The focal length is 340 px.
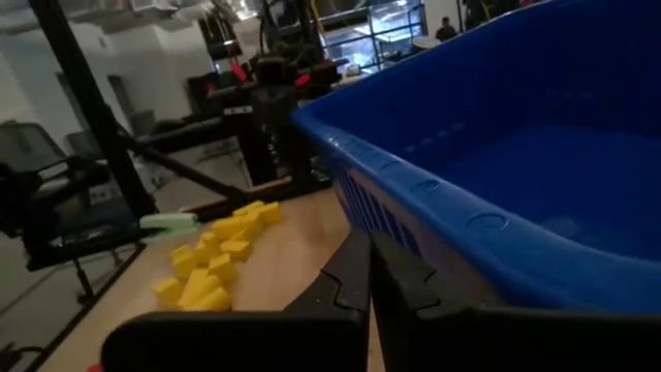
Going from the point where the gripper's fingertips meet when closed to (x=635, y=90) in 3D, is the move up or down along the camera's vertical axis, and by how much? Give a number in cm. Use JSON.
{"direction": "up", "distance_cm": 11.4}

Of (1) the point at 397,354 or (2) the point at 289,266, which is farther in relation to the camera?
(2) the point at 289,266

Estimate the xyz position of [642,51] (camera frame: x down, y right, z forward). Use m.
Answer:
(-0.127, 0.290, 0.312)

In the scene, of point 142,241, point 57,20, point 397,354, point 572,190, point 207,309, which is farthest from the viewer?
point 142,241

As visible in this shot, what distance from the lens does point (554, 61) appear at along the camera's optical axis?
0.40m

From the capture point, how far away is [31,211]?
0.72 meters

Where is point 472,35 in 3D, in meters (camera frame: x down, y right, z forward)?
(-0.192, 0.176, 0.423)

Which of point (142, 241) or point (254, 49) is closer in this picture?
point (142, 241)

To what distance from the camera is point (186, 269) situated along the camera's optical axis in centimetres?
52.9

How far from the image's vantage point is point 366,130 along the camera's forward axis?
0.42 metres

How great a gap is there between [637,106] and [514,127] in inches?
5.47

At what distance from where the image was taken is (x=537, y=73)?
421 mm

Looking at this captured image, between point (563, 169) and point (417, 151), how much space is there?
162 millimetres

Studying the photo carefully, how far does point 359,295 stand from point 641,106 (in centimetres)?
40.9

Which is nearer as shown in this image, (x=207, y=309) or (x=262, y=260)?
(x=207, y=309)

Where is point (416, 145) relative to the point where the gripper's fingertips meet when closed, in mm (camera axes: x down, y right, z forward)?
(-74, 99, 330)

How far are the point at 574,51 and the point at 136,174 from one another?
2.576ft

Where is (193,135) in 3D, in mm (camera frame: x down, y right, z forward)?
(-167, -452, 1088)

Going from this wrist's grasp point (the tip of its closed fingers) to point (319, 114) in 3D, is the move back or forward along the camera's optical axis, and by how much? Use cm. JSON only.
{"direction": "forward", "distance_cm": 31.0}

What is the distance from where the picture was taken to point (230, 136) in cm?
111.6

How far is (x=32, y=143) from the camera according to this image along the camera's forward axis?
1.76 metres

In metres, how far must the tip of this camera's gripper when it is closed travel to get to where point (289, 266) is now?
0.40

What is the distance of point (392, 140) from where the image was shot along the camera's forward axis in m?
0.43

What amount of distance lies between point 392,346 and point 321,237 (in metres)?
0.48

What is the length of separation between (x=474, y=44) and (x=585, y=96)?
14.1 centimetres

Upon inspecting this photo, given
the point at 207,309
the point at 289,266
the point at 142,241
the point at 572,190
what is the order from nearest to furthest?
the point at 572,190 < the point at 207,309 < the point at 289,266 < the point at 142,241

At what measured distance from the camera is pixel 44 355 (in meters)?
0.42
